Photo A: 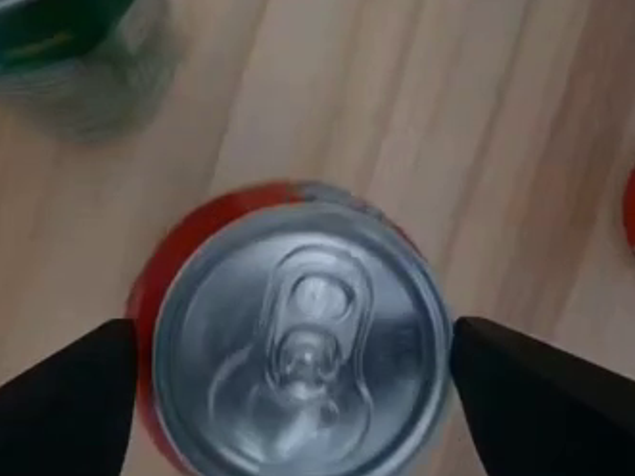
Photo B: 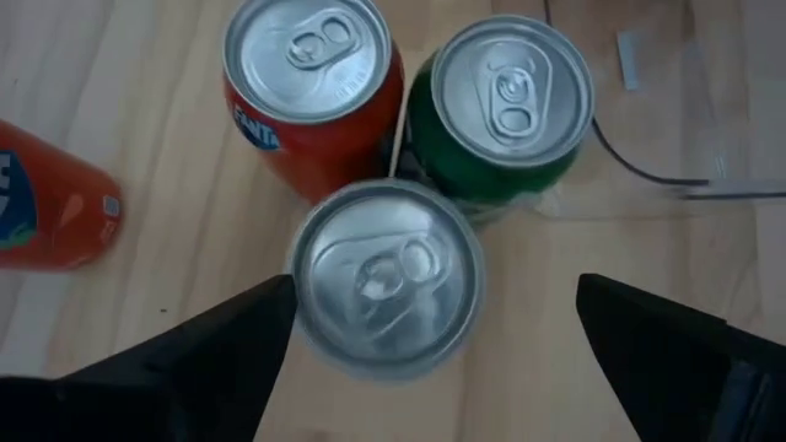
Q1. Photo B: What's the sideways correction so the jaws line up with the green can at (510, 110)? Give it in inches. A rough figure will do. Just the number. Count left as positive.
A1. -1

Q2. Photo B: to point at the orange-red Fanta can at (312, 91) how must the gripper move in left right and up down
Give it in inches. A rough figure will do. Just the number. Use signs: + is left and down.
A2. (1, -2)

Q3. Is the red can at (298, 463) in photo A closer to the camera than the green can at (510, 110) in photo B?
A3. Yes

